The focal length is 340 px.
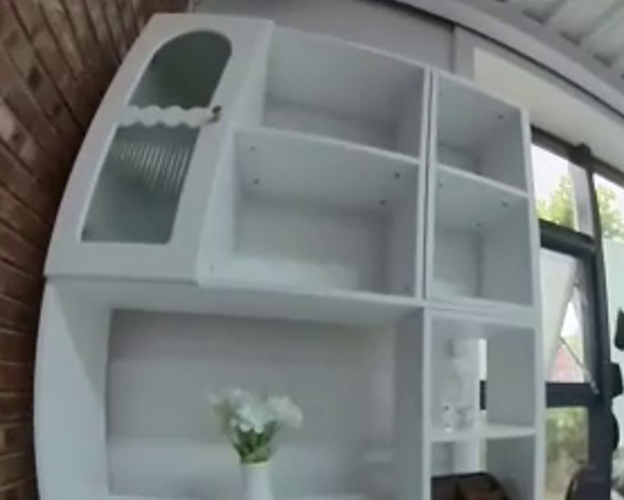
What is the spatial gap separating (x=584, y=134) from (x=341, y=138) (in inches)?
60.46

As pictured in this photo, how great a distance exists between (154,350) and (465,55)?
1.541 meters

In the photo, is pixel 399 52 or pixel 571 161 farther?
pixel 571 161

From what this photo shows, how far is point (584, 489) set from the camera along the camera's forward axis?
2.716 ft

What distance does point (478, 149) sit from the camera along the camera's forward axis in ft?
3.360

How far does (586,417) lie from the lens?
1.142 meters

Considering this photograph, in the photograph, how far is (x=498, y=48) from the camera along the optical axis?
141.2cm

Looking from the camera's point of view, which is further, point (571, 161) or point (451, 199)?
point (571, 161)

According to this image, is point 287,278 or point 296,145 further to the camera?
point 287,278

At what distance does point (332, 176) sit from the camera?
82.3 centimetres

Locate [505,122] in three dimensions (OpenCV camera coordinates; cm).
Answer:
(51.5, -40.1, 89.2)

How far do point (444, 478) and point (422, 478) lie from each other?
0.173 metres

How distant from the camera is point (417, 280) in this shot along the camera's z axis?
2.071 ft

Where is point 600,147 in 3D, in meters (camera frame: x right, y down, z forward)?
(1.599, -0.750, 1.591)

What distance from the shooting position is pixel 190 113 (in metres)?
0.709

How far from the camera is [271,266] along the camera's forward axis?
87.3cm

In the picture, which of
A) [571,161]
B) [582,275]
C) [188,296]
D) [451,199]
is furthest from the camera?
[571,161]

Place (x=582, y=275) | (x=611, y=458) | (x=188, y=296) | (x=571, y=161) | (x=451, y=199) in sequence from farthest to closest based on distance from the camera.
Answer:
1. (x=571, y=161)
2. (x=582, y=275)
3. (x=611, y=458)
4. (x=451, y=199)
5. (x=188, y=296)

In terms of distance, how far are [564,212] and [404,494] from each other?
1692 millimetres

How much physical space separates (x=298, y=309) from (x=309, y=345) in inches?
6.11

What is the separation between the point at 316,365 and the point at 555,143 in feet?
6.059

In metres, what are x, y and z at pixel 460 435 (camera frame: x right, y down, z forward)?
(0.257, 0.336, 0.513)

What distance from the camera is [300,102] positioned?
1.031m
